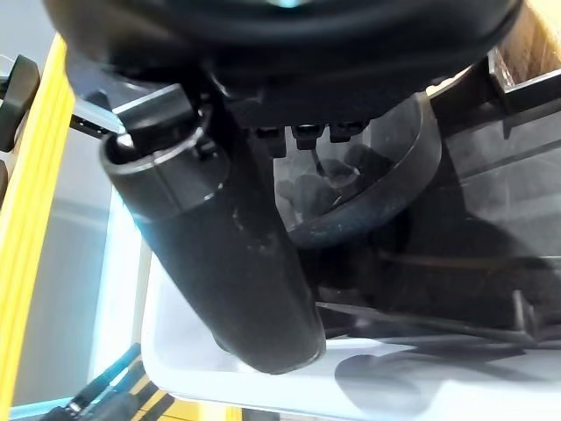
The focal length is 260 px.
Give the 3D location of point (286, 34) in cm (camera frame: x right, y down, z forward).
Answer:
(0.1, -3.0, 4.4)

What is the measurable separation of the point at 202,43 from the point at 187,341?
0.295 m

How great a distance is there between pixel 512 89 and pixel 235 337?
20.3 cm

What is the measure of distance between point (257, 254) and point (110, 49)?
48 mm

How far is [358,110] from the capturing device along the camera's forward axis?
0.069 m

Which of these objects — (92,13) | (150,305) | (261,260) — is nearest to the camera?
(92,13)

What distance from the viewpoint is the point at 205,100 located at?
0.056 m

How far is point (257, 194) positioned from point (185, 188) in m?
0.018

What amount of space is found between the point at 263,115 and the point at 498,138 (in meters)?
0.179

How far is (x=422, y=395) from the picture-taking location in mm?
127

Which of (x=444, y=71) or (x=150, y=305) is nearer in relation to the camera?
(x=444, y=71)

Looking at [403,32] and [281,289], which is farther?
[281,289]

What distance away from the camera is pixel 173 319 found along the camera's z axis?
0.279 meters

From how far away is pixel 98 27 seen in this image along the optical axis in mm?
43

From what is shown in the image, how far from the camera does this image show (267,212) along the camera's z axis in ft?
0.216

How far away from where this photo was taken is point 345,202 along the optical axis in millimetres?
148

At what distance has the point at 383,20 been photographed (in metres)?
0.043

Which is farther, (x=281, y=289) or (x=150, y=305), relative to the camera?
(x=150, y=305)

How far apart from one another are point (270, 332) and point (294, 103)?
6.1 centimetres

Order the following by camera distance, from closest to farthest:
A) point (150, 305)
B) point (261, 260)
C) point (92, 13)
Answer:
point (92, 13)
point (261, 260)
point (150, 305)

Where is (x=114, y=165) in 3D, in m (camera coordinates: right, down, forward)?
(-0.032, -0.010, 0.052)

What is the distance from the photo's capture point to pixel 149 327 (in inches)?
10.37

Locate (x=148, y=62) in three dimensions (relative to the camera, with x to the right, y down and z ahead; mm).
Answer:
(-24, -29, 50)
